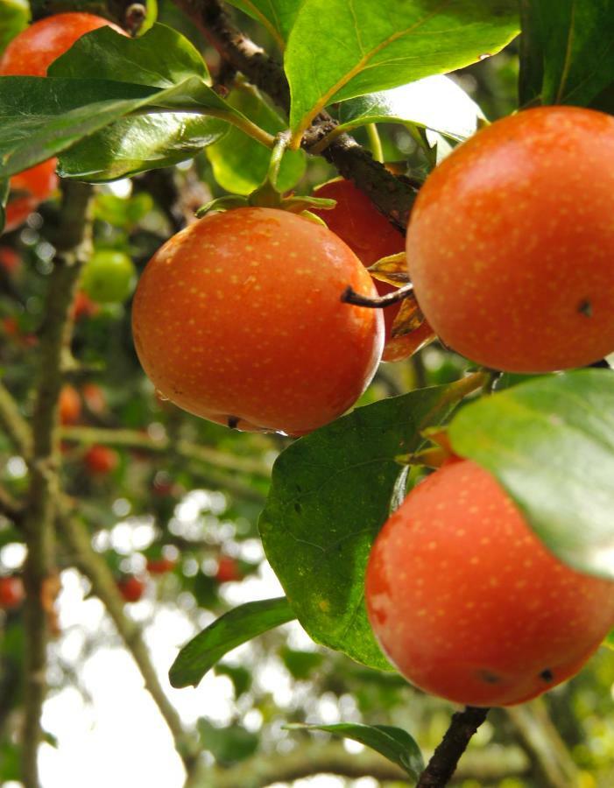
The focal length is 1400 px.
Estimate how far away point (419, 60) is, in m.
0.565
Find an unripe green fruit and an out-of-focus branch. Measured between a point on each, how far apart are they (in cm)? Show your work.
Unripe green fruit: at (109, 277), depth: about 111.3 cm
Out-of-focus branch: at (123, 628), depth: about 112.2 cm
Difference in the image plane: about 28.2 cm
Depth difference = 112.2 - 111.3 = 0.9 cm
Total distance = sqrt(difference in the image plane^2 + depth difference^2) = sqrt(28.2^2 + 0.9^2) = 28.2 cm
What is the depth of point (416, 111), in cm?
59.5
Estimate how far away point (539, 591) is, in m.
0.485
